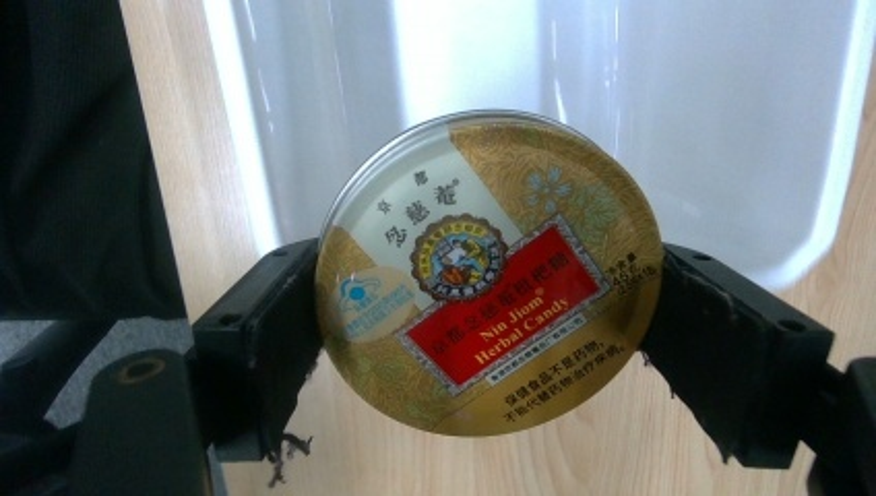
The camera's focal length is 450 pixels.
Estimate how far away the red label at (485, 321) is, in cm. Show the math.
Physical span ≈ 3.5 cm
Edge pixels: (432, 359), (581, 255)
Apparent span = √((581 − 432)² + (359 − 255)²) = 182 px
Depth = focal length × physical span / apparent span = 450 × 3.5 / 182 = 8.7 cm
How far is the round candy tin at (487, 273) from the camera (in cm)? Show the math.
Physical span ≈ 6.6 cm
Edge pixels: (317, 273), (660, 273)
Apparent span = 660 − 317 = 343 px
Depth = focal length × physical span / apparent span = 450 × 6.6 / 343 = 8.7 cm
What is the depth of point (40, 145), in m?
0.261
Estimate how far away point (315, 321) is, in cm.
9.2
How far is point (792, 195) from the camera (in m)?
0.277
